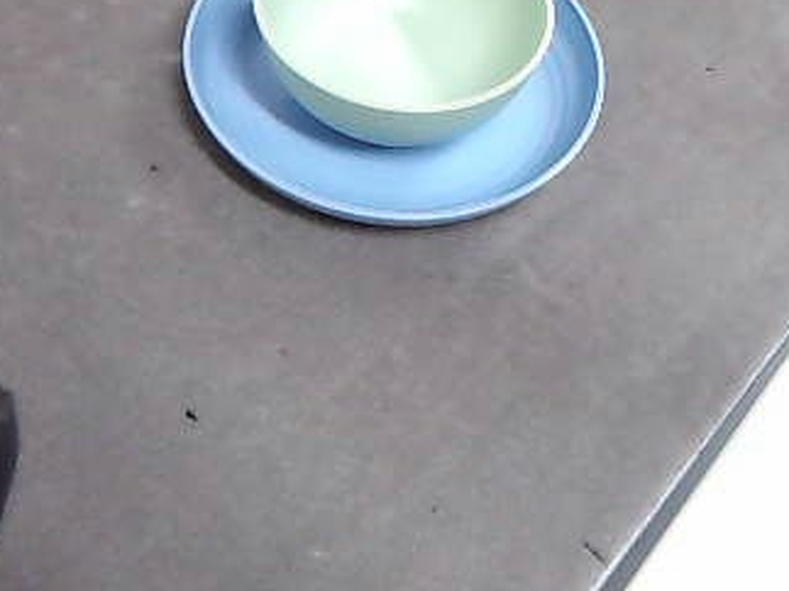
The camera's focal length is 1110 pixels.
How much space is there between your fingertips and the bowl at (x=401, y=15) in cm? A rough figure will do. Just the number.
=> 45
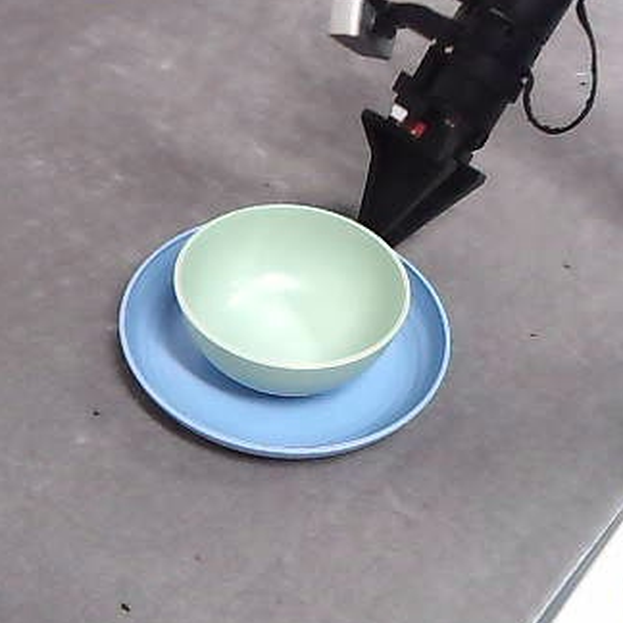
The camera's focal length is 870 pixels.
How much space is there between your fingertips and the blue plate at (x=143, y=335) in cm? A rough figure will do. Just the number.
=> 42
